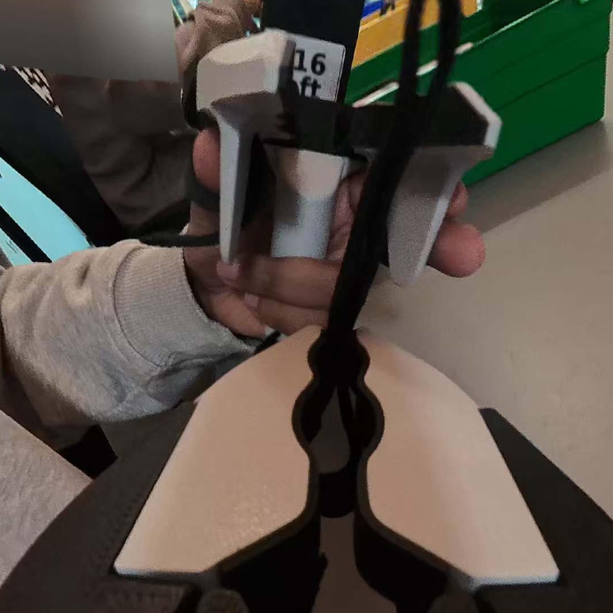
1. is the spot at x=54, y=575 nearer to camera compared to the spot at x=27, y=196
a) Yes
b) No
a
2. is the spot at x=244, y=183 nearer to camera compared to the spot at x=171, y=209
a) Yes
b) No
a
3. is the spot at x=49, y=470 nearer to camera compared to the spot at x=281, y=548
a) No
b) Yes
a
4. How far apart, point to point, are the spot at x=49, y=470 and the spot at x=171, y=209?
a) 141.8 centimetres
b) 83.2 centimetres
b
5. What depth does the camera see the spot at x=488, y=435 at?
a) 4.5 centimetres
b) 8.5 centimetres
b
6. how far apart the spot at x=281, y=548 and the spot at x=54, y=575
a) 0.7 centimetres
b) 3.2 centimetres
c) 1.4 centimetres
b
